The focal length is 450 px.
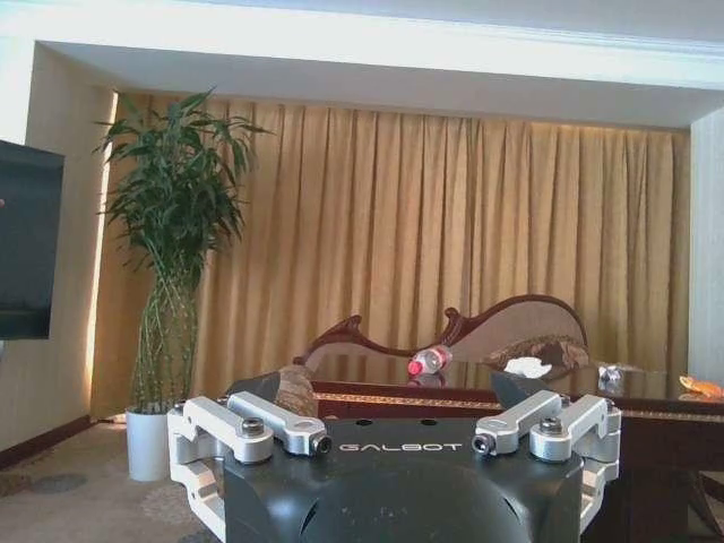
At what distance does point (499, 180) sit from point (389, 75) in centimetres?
119.8

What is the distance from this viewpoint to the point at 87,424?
298.8 centimetres

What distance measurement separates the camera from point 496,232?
3236mm

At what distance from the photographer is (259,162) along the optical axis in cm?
315.0

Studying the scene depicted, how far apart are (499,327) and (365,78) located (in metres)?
1.631

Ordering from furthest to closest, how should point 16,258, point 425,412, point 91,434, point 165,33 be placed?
point 91,434 → point 165,33 → point 16,258 → point 425,412

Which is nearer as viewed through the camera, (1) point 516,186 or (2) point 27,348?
(2) point 27,348

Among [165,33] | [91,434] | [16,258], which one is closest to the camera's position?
[16,258]

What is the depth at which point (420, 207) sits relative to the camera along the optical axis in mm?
3171

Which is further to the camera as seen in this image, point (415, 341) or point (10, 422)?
point (415, 341)

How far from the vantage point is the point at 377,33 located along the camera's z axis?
2.381 meters

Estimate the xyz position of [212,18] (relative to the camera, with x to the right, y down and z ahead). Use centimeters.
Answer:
(-81.6, -138.2, 235.8)

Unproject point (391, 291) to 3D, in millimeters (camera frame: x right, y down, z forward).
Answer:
(192, 100, 3133)

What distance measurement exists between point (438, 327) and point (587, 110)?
1698 mm

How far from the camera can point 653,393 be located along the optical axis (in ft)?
3.481

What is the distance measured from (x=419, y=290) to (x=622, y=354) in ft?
4.918

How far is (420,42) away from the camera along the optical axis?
2388 millimetres

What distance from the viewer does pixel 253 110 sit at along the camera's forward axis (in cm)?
317.0

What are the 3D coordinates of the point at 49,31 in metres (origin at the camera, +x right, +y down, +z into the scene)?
(-1.683, -1.311, 2.352)

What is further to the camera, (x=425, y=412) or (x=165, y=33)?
(x=165, y=33)

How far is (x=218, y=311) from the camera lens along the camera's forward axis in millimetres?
3090

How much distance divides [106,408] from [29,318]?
3.856ft

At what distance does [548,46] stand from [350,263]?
1.762 meters
